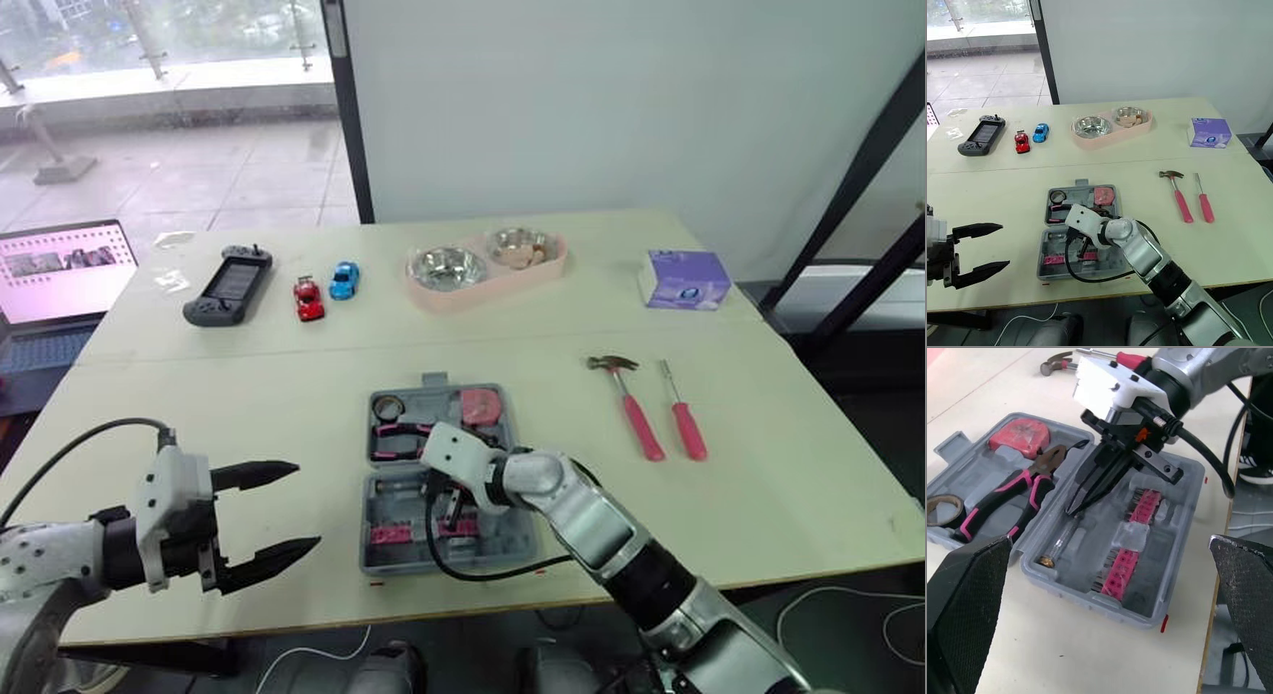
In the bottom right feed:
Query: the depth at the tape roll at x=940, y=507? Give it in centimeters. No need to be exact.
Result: Roughly 27 cm.
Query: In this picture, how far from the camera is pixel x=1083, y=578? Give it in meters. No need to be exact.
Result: Around 0.24 m.
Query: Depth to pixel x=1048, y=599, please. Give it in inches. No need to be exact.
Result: 9 in.
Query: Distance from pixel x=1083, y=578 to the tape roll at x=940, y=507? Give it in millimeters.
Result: 155 mm
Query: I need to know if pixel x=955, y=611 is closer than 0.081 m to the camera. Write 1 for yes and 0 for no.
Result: 1
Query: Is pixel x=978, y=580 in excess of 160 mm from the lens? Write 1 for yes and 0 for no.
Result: 0
